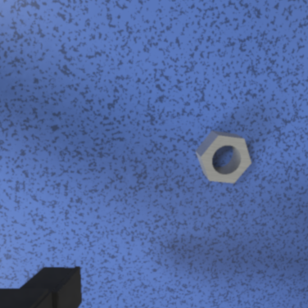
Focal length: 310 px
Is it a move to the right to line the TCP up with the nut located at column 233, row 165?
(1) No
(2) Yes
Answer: 2
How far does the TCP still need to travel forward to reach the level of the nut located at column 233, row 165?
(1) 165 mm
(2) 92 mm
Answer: 2
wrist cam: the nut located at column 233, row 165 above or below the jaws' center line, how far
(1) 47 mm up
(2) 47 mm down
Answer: 1
